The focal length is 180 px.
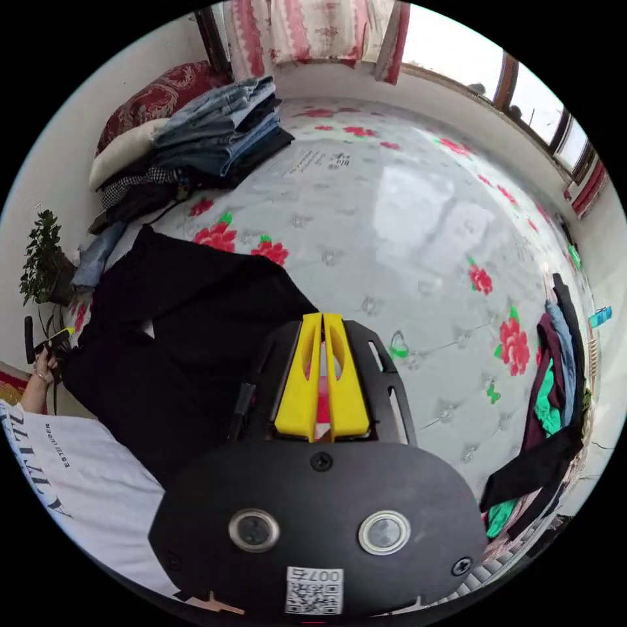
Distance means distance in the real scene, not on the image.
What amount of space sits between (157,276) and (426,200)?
38.62 inches

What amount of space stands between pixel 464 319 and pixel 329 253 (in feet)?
1.316

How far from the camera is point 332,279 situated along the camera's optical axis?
43.2cm

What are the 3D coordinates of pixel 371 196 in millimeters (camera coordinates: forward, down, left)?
(534, -425, -199)

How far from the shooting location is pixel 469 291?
1.345 ft

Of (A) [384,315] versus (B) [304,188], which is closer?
(A) [384,315]

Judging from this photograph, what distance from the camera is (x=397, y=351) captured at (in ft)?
1.214

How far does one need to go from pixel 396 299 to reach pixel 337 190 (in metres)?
0.444

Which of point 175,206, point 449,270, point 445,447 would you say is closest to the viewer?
point 445,447

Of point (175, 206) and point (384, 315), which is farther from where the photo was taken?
point (175, 206)

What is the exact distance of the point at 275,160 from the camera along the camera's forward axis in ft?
2.151

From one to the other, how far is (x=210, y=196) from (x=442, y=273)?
35.35 inches

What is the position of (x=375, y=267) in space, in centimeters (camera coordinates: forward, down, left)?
(43.9, -13.0, -15.6)

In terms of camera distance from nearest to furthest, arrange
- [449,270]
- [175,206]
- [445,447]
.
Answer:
[445,447] < [449,270] < [175,206]

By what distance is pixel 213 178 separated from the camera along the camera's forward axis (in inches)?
19.68

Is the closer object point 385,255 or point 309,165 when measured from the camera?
point 385,255

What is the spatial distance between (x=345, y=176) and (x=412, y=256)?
1.408 feet

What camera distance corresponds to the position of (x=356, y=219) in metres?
0.496

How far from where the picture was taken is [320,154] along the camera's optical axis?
65.7 centimetres

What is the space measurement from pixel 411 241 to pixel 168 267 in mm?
743

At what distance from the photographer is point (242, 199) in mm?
563

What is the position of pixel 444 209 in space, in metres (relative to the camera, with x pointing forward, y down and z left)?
(0.518, -0.418, -0.500)

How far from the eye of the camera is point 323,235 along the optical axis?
0.479m
